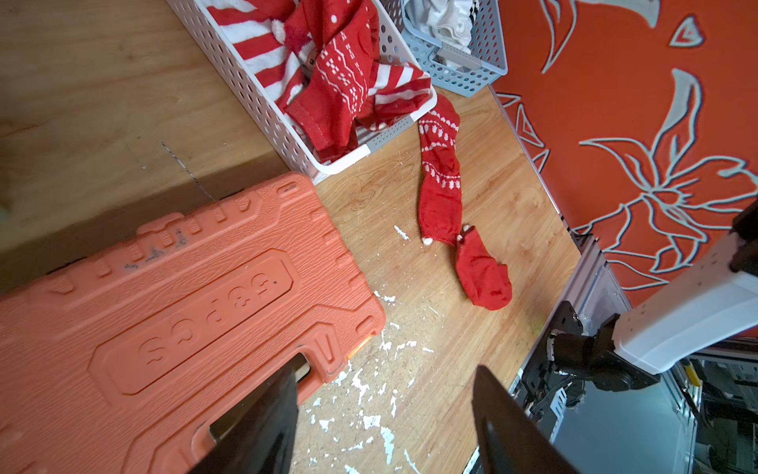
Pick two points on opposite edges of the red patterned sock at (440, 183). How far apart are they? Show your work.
Actual size ≈ 25.1 cm
Edges: (440, 95), (440, 241)
Size in pixels = 241 − 95 = 146 px
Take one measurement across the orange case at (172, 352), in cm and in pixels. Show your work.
Actual size ≈ 14.5 cm
Edges: (116, 245), (209, 424)
Size in pixels = √((209 − 116)² + (424 − 245)²) = 202 px
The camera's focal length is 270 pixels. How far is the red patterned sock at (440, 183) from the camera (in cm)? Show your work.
Distance from the camera = focal length × actual size / size in pixels = 270 × 25.1 / 146 = 46.4 cm
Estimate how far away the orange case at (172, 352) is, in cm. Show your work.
Distance from the camera = focal length × actual size / size in pixels = 270 × 14.5 / 202 = 19.4 cm
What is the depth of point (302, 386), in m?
0.256
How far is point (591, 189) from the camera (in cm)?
60.7
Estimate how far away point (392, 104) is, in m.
0.351
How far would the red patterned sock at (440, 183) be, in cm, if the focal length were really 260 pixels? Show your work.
Distance from the camera = focal length × actual size / size in pixels = 260 × 25.1 / 146 = 44.7 cm
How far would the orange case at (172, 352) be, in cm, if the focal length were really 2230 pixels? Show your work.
Distance from the camera = focal length × actual size / size in pixels = 2230 × 14.5 / 202 = 160.1 cm
